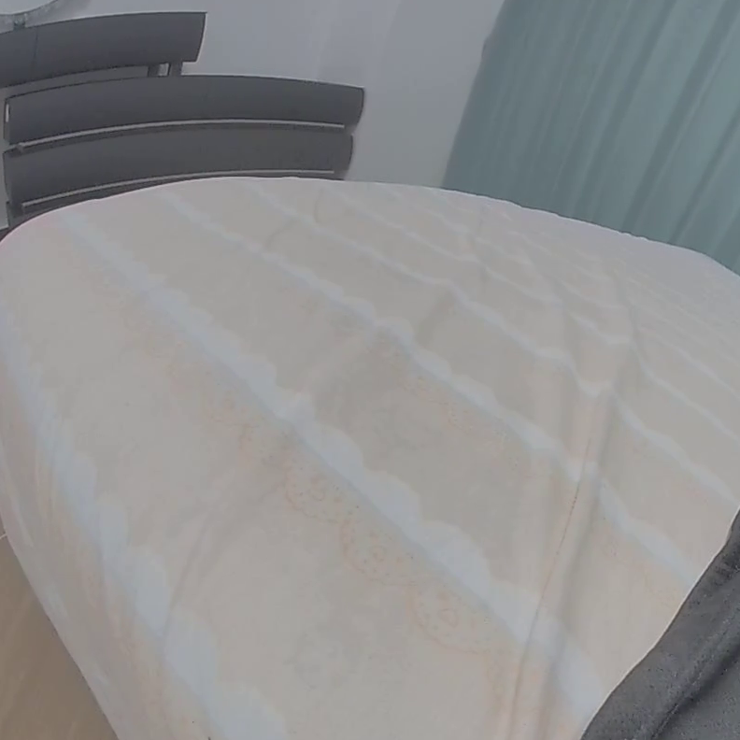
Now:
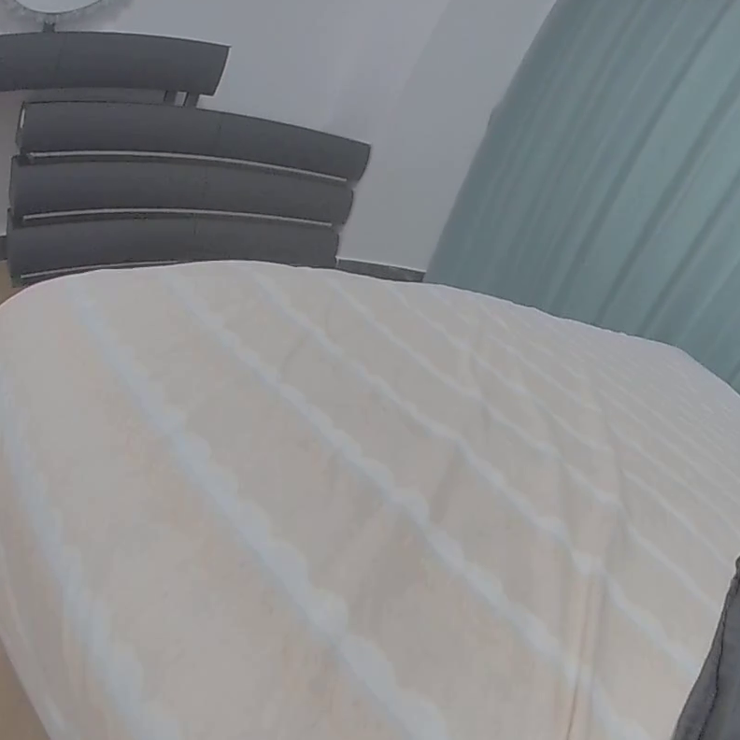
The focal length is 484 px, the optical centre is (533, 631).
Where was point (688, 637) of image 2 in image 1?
[714, 463]
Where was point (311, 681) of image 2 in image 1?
[267, 461]
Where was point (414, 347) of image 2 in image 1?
[407, 227]
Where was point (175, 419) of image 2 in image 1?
[156, 281]
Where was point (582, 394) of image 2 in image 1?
[591, 269]
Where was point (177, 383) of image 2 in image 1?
[161, 258]
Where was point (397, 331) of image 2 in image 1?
[390, 217]
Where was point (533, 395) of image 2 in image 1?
[536, 264]
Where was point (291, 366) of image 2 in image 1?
[277, 240]
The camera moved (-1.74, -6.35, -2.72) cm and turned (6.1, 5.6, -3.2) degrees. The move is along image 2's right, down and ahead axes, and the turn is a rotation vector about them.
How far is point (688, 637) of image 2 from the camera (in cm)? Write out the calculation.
In image 1: (714, 463)
Lens distortion: too large to triangulate
Depth by eye ≈ 29.2 cm
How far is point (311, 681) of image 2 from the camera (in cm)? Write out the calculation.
In image 1: (267, 461)
Lens distortion: too large to triangulate
Depth by eye ≈ 16.4 cm
